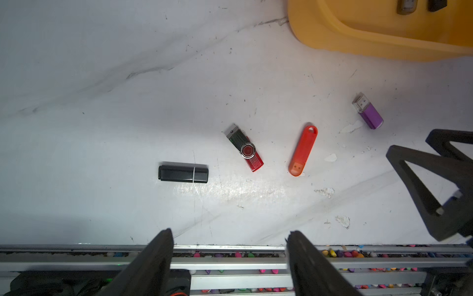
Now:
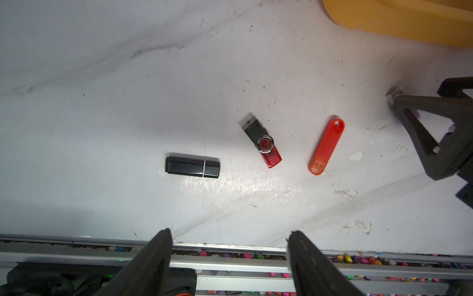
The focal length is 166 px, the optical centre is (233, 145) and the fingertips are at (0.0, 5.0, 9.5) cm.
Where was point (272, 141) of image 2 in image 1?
[254, 148]
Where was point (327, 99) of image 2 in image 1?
[301, 108]
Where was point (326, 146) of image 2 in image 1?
[303, 150]
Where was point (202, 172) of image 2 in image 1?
[192, 178]
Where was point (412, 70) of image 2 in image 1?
[373, 80]
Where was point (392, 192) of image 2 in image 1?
[366, 189]
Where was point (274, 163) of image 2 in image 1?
[257, 167]
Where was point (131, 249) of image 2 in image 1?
[129, 253]
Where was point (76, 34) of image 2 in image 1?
[76, 61]
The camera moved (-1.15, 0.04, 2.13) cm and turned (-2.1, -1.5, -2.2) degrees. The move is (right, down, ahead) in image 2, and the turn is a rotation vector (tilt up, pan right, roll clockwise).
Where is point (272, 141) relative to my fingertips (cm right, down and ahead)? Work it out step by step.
Match in image 1: (254, 148)
Lens distortion: small
Corrected for the turn = (254, 148) rotated by (2.1, 1.5, 2.2) degrees = (258, 143)
Disparity in x = 258 - 272 = -14 px
Pixels from centre = 258 - 233 = 25 px
Depth = (focal length * move right - pixels from centre * move ahead) / disparity = (166 * (-1.15) - 25 * 2.13) / (-14) = (-190.9 - 53.25) / (-14) = -244.15 / (-14) = 17.4 cm
Right of the camera = (x - centre x) * depth / focal length = (272 - 233) * 17.4 / 166 = 4.1 cm
Down from the camera = (y - centre y) * depth / focal length = (141 - 145) * 17.4 / 166 = -0.4 cm
From the fingertips = (right, down, depth) - fingertips = (4.1, -0.4, 17.4) - (0.0, 5.0, 9.5) = (4.1, -5.4, 7.9) cm
Would the fingertips close on that exact spot? no
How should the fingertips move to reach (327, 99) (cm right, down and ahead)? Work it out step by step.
Match in image 1: (301, 108)
Lens distortion: small
Corrected for the turn = (301, 108) rotated by (2.1, 1.5, 2.2) degrees = (308, 104)
Disparity in x = 308 - 327 = -19 px
Pixels from centre = 308 - 233 = 75 px
Depth = (focal length * move right - pixels from centre * move ahead) / disparity = (166 * (-1.15) - 75 * 2.13) / (-19) = (-190.9 - 159.75) / (-19) = -350.65 / (-19) = 18.5 cm
Right of the camera ≈ 10.5 cm
Down from the camera ≈ -4.8 cm
From the fingertips = (right, down, depth) - fingertips = (10.5, -4.8, 18.5) - (0.0, 5.0, 9.5) = (10.5, -9.8, 9.0) cm
Would the fingertips close on that exact spot? no
